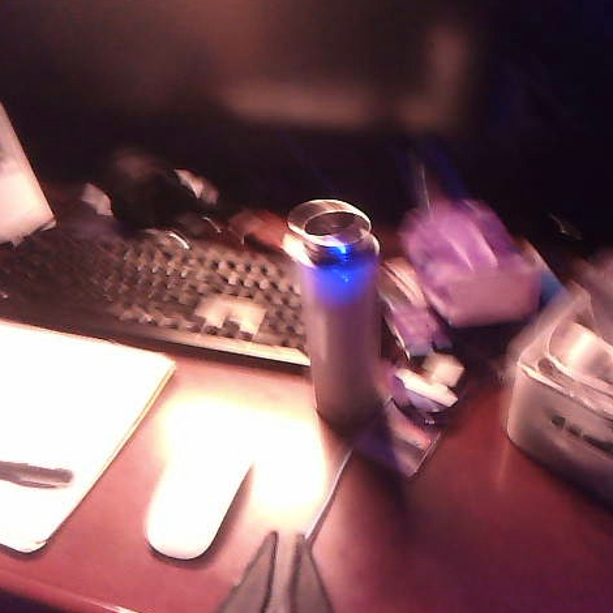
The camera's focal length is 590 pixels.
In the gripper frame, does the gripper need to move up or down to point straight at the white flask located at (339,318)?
down
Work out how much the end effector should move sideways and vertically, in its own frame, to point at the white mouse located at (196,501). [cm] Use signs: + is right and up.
(-11.5, -29.8)
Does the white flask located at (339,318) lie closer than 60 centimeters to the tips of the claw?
Yes
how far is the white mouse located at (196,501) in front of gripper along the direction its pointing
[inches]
11.2
